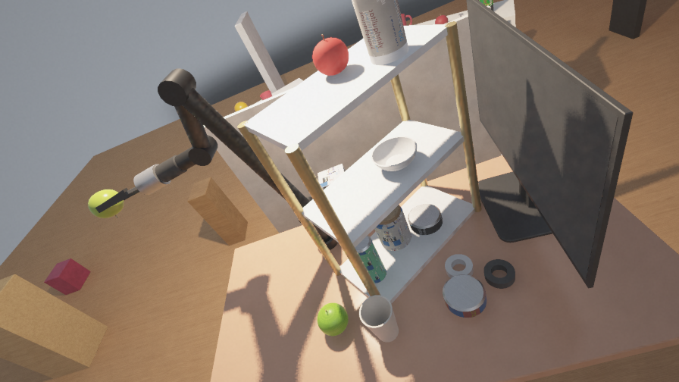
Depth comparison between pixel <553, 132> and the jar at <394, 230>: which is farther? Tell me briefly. The jar at <394, 230> sits farther back.
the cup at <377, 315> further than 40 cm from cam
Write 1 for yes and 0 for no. 1
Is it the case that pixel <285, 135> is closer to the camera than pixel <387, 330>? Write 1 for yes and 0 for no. 1
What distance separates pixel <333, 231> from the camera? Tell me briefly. Around 56.6 cm.
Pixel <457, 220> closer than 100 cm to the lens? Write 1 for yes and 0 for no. 1
